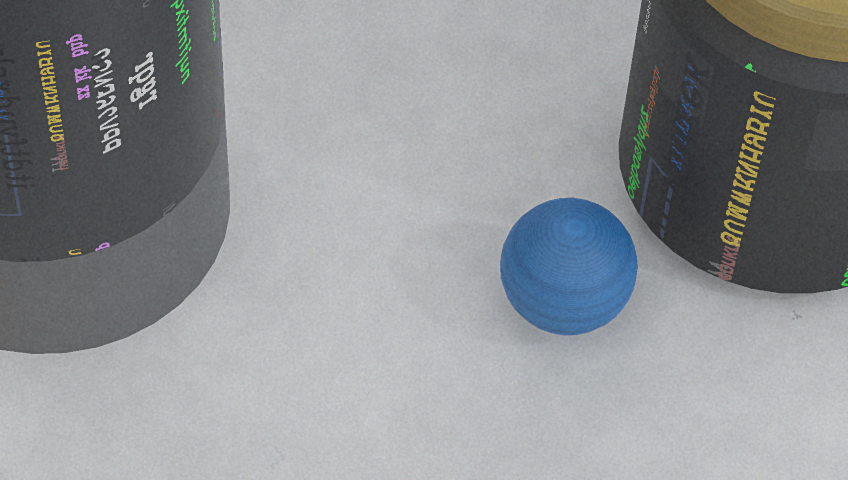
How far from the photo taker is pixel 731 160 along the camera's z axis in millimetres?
563

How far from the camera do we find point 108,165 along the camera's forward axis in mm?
535

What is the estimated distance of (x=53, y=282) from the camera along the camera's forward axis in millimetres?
564

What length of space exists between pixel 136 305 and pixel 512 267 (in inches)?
3.56

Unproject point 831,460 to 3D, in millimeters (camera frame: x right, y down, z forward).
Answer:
(97, 52, 580)

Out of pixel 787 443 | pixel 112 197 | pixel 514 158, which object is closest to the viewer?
pixel 112 197

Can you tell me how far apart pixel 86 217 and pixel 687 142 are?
0.460ft

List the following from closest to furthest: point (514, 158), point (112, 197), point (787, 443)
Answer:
point (112, 197) < point (787, 443) < point (514, 158)

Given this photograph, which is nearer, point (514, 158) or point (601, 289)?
point (601, 289)

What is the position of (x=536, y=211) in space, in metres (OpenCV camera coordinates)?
(0.027, -0.007, 0.582)

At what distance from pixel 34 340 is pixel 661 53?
164 mm

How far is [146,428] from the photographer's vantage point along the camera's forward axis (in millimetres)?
579

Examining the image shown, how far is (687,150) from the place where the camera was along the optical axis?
1.878 ft

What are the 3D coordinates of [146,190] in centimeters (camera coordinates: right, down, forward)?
(-6.3, -1.1, 55.1)

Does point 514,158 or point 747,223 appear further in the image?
point 514,158

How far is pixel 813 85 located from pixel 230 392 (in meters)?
0.158

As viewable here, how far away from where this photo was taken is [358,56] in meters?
0.644

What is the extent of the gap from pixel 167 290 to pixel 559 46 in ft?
0.429

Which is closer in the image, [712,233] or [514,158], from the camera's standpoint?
[712,233]

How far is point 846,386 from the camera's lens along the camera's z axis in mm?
591

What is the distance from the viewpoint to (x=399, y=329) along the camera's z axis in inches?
23.49

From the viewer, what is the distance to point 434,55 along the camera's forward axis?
2.117 ft

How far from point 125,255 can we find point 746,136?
145 mm
